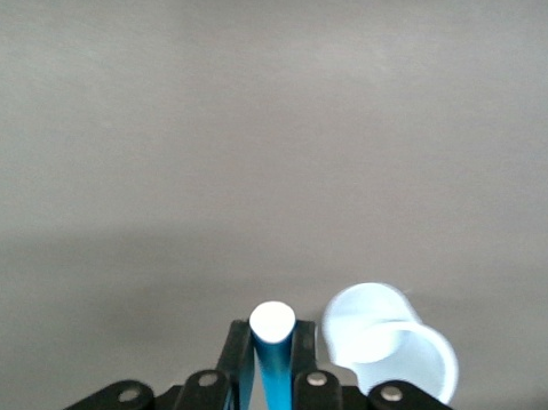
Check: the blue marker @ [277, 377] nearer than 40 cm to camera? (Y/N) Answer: Y
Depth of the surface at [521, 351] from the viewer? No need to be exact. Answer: It's about 43 cm away.
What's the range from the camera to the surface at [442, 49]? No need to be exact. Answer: Approximately 37 cm.
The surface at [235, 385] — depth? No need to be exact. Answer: Depth: 13 cm.
